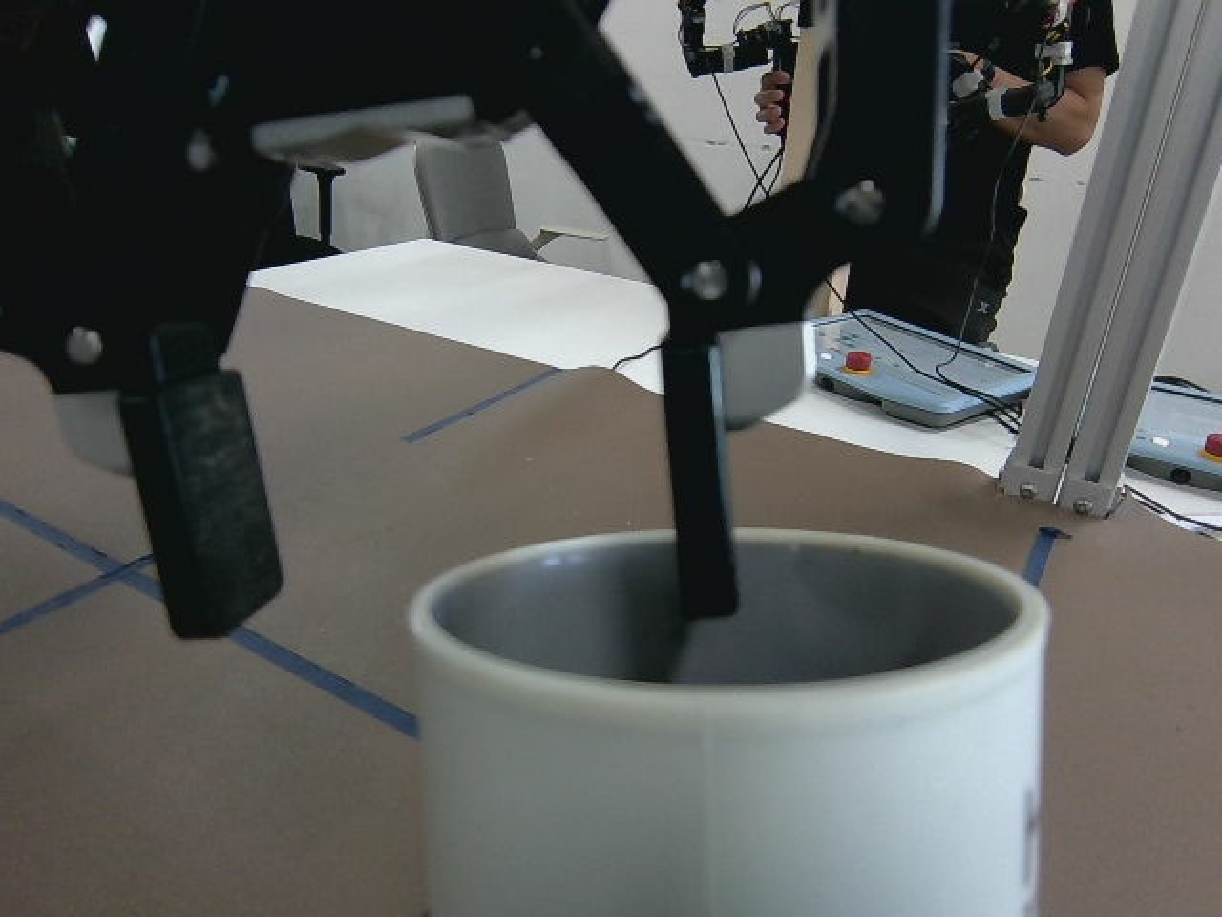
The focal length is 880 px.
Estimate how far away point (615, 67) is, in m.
0.114
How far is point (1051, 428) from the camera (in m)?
0.546
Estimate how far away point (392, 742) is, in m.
0.355
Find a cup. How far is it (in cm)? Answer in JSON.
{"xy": [821, 753], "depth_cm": 9.4}
